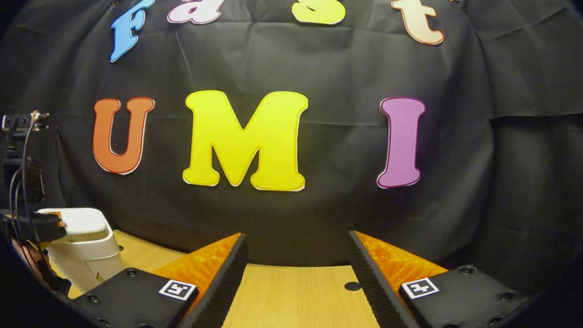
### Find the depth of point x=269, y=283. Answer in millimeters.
582 mm

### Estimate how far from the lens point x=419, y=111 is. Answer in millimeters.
564 mm

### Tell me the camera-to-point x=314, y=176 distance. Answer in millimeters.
583 mm

